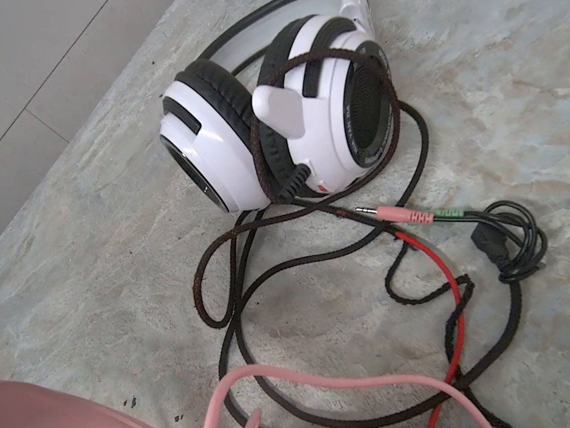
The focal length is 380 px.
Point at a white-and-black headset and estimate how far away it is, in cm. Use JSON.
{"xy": [324, 119], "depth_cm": 20.8}
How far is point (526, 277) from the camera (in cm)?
19.6
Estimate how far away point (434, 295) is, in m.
0.222
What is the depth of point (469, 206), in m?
0.235
